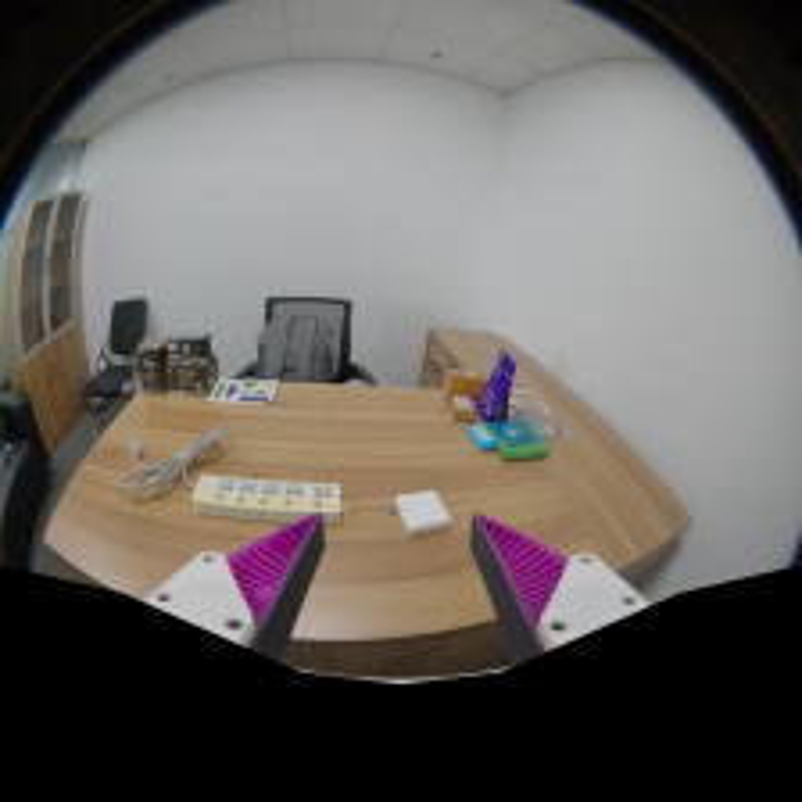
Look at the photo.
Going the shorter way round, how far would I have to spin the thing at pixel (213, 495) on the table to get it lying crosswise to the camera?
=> approximately 11 deg
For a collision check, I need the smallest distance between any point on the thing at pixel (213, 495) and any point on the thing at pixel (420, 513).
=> approximately 9.5 centimetres
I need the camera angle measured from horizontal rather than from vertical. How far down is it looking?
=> approximately 28 deg
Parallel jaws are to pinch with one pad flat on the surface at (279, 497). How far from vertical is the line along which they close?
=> approximately 1 deg
